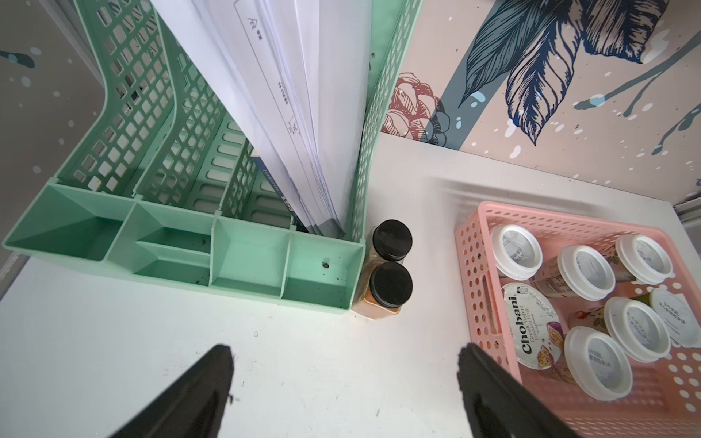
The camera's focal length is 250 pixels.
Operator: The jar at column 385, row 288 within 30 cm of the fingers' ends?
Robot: Yes
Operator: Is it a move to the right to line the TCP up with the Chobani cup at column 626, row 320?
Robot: Yes
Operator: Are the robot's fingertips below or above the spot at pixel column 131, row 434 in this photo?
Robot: Above
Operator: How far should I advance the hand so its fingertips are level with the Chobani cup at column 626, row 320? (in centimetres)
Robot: 15.7 cm
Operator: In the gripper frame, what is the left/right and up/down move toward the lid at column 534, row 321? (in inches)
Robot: Right 9.5 in, down 6.7 in
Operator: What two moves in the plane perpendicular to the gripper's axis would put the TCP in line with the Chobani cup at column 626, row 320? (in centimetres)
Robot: Right 35.4 cm, down 16.4 cm
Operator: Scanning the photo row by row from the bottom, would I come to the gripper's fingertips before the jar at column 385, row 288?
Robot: Yes
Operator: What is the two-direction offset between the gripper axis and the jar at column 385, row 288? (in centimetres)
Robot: Right 4.0 cm, down 8.5 cm
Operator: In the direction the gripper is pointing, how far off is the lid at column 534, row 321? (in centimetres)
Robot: 16.0 cm
